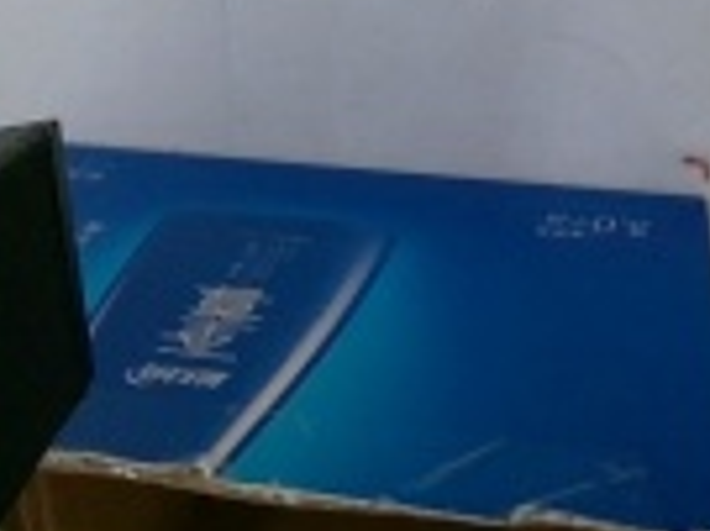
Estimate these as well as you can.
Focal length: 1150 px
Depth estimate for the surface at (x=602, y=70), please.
~34.2 cm
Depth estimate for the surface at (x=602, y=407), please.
~25.2 cm
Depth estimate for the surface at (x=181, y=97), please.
~37.5 cm
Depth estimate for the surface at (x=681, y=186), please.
~35.5 cm
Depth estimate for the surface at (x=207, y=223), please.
~33.8 cm
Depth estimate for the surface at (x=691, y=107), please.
~34.2 cm
